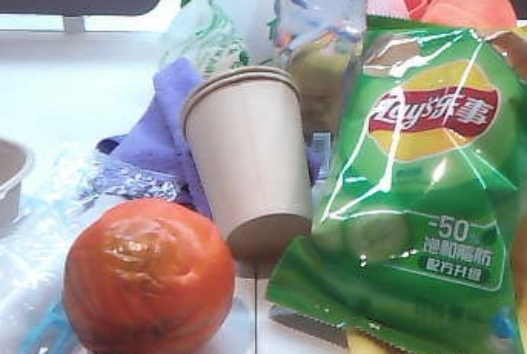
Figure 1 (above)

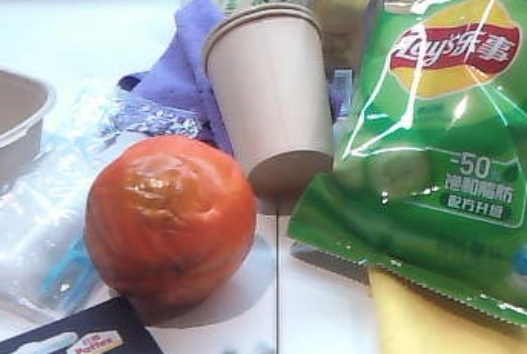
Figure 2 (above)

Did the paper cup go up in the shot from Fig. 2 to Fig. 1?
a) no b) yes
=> a
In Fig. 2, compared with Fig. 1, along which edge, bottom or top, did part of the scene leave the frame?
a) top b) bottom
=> a
